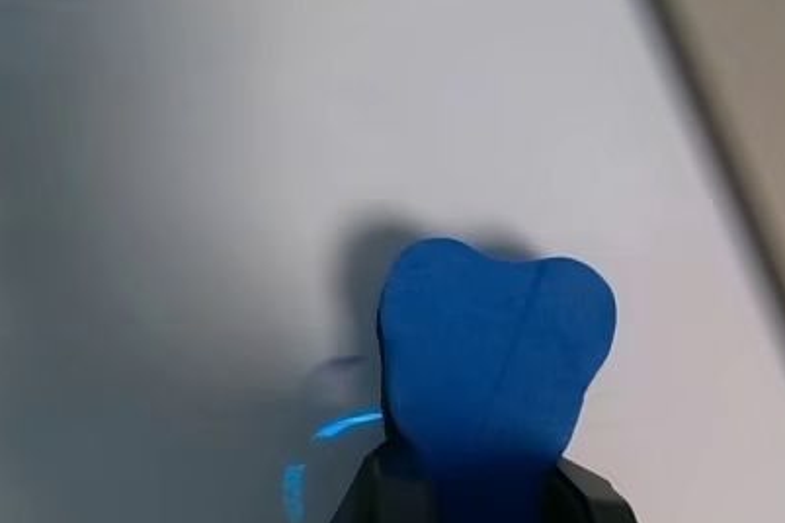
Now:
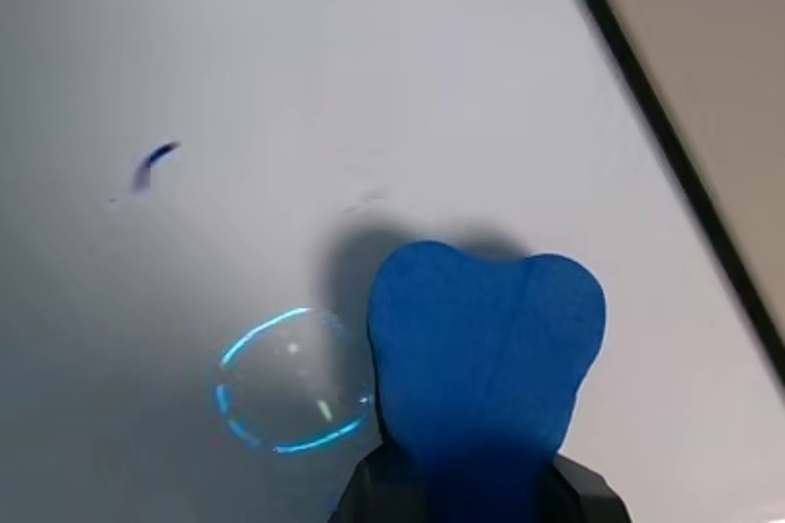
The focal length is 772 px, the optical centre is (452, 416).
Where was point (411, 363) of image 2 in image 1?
moved
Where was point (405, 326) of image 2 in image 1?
moved
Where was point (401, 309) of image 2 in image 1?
moved
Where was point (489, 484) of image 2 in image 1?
moved
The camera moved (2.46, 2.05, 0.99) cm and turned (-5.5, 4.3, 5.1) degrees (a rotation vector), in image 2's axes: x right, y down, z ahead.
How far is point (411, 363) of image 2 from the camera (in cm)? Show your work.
Same point in image 1: it moved, so can't triangulate
Depth ≈ 12.8 cm
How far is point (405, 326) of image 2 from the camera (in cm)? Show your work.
Same point in image 1: it moved, so can't triangulate
Depth ≈ 12.7 cm
